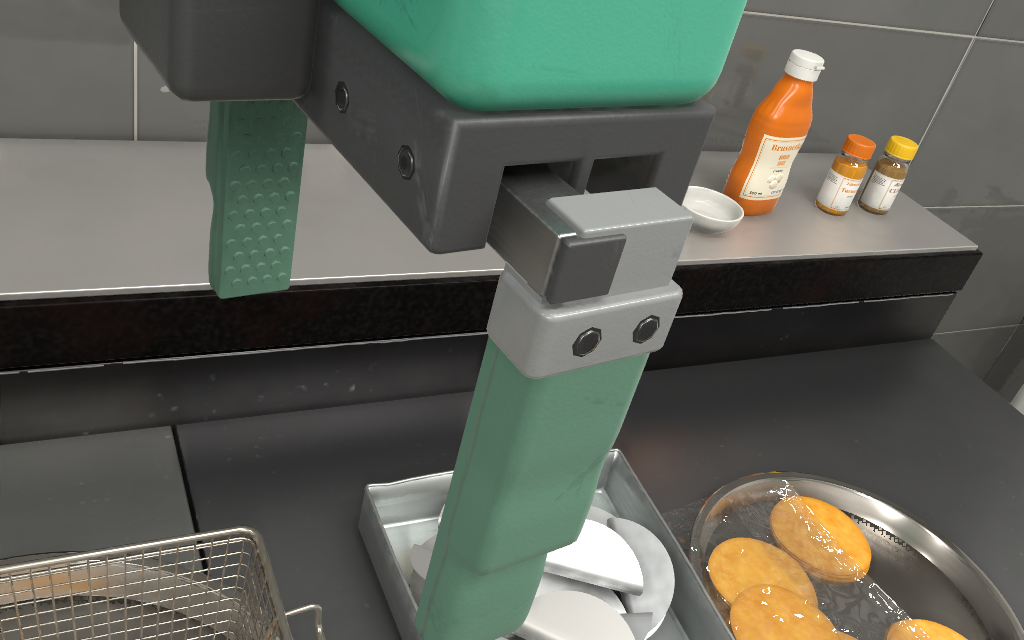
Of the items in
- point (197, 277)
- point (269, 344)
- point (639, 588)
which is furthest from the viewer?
point (269, 344)

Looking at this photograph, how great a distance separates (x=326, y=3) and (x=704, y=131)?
6.0cm

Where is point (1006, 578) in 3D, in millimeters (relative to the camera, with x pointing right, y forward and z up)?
(511, 960, -267)

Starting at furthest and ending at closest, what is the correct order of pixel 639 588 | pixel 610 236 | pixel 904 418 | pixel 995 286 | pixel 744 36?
1. pixel 995 286
2. pixel 744 36
3. pixel 904 418
4. pixel 639 588
5. pixel 610 236

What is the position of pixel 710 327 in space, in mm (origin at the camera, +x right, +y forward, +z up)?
(240, 1123, -9)

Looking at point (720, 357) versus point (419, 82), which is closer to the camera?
point (419, 82)

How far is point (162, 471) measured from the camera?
82.3 cm

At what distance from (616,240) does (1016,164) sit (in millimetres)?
1815

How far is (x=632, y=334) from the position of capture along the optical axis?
0.133 metres

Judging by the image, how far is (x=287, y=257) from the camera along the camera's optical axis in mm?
252

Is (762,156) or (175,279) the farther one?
(762,156)

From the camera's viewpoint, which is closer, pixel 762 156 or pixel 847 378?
pixel 762 156

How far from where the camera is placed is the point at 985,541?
1002 mm

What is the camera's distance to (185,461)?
83.9cm

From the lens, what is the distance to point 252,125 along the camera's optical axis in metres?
0.223

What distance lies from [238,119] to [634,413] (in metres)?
0.865

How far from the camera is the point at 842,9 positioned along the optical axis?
1.286 m

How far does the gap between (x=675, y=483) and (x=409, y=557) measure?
30.7 cm

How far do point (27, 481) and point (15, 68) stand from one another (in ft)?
1.321

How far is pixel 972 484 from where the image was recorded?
1081mm

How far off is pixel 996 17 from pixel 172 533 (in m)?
1.372

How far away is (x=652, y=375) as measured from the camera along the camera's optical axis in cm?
111.6

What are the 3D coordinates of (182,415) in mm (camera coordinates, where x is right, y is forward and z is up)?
(-309, 871, -90)
